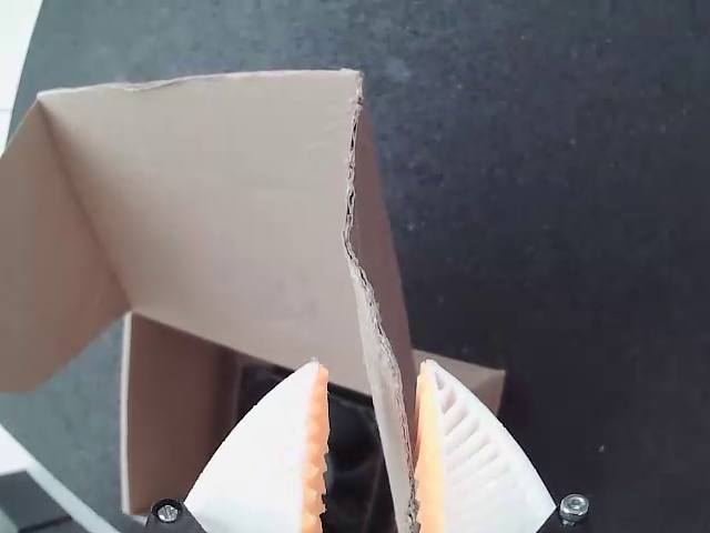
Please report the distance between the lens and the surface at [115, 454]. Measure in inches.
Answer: Approx. 17.5 inches
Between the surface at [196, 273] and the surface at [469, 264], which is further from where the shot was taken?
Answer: The surface at [469, 264]
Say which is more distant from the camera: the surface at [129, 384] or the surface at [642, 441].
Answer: The surface at [129, 384]
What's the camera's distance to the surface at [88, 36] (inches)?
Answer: Approx. 18.4 inches
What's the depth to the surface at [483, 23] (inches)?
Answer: Approx. 11.4 inches
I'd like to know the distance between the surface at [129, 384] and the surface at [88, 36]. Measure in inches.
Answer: Approx. 13.9 inches
